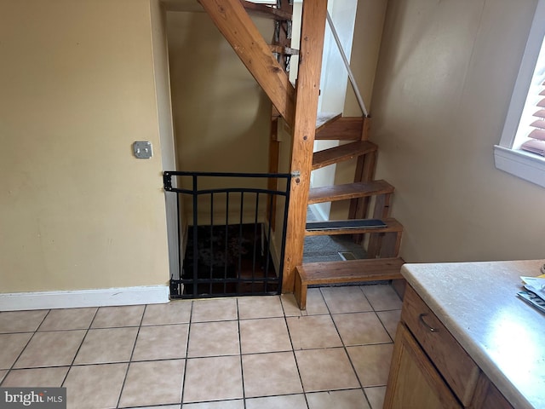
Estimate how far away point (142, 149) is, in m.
1.873
